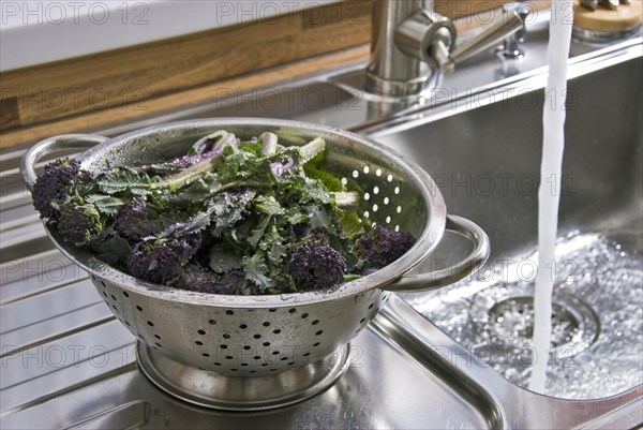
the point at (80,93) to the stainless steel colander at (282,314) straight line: 46 centimetres
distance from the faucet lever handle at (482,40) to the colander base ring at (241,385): 43 centimetres
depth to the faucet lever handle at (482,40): 124 centimetres
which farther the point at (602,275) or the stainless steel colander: the point at (602,275)
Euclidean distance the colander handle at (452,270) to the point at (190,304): 15 centimetres
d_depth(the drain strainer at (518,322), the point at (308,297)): 43 centimetres
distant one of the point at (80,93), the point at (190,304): the point at (80,93)
